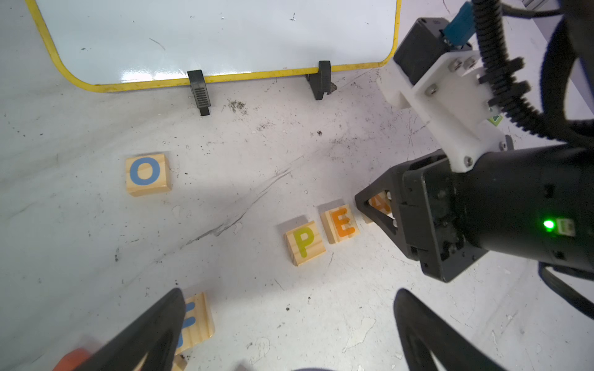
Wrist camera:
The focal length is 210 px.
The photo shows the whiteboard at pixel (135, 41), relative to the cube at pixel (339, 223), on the left.
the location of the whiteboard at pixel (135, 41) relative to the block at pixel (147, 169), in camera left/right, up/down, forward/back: 0.013 metres left, 0.105 metres up and 0.003 metres forward
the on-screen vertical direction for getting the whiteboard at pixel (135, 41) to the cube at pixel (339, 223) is down
